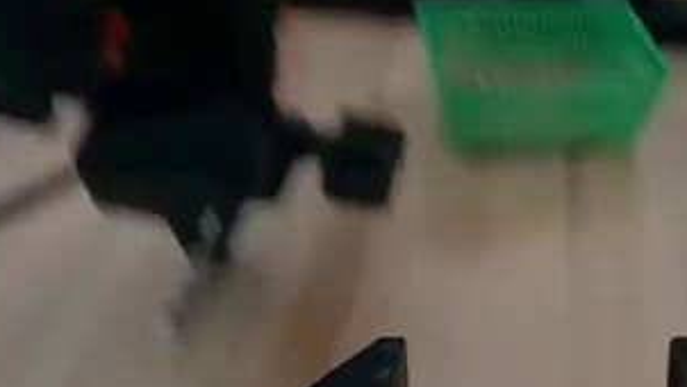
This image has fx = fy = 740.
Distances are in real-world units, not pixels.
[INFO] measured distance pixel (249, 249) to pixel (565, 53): 28 cm.
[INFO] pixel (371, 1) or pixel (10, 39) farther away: Pixel (371, 1).
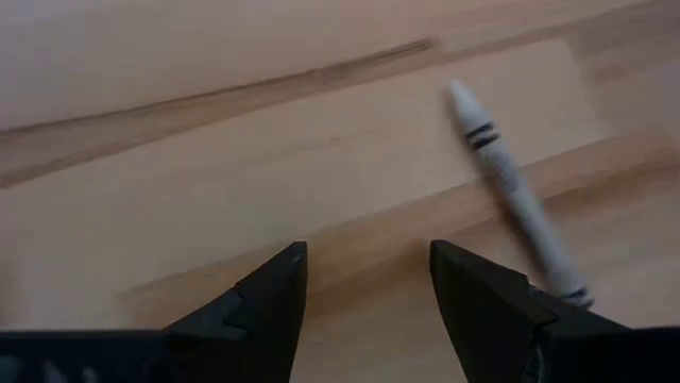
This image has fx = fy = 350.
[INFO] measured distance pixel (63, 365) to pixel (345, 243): 9 cm.
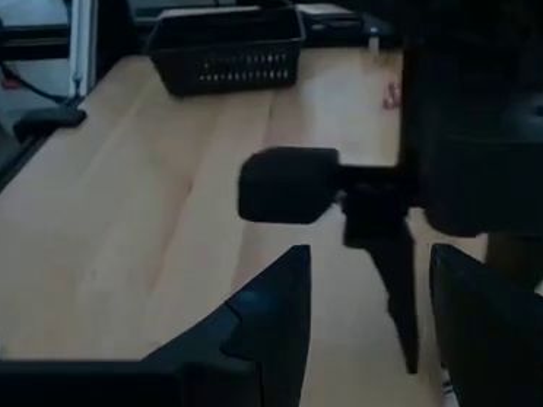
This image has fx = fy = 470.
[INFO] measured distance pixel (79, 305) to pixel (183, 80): 25 cm.
